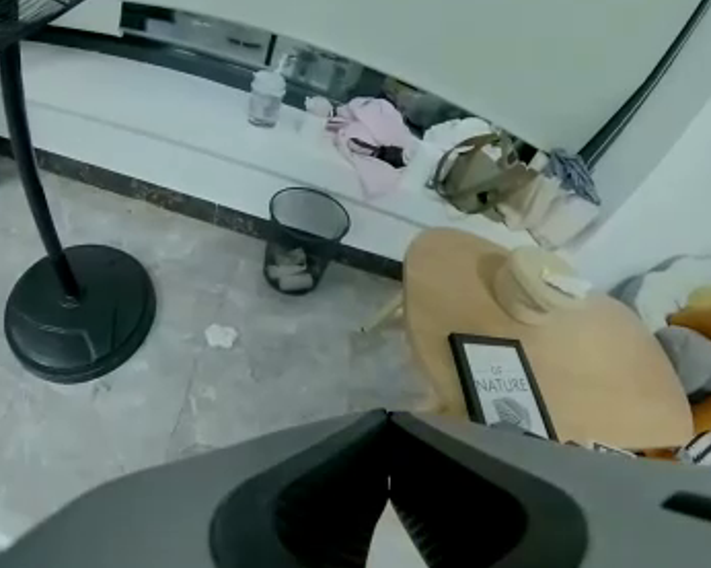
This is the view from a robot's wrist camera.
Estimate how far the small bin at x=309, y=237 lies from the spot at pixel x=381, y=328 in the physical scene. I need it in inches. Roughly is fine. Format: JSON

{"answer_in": 15}

